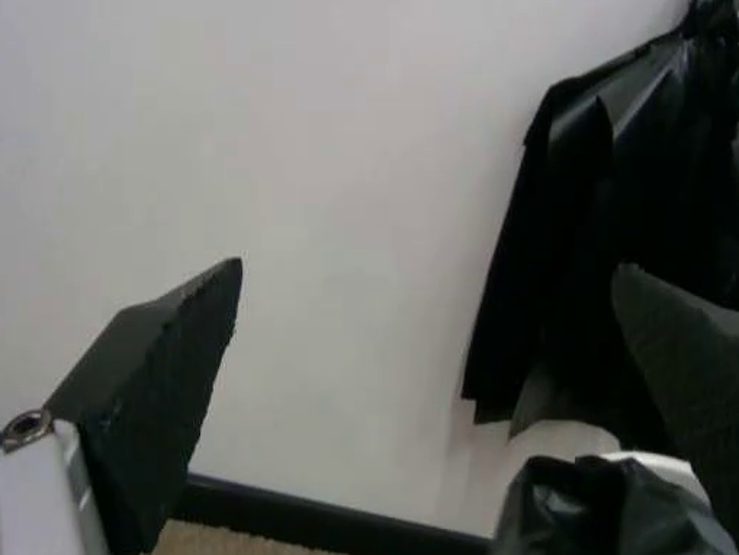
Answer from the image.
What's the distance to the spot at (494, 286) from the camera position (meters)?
0.514 meters.
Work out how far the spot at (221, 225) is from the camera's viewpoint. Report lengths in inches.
18.9 inches.
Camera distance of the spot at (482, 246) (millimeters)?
516 millimeters.
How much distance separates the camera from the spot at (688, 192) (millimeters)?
455 millimeters.
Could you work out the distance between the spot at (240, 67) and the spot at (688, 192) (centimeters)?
44.5 centimeters.
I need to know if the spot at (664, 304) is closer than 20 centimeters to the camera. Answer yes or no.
Yes.
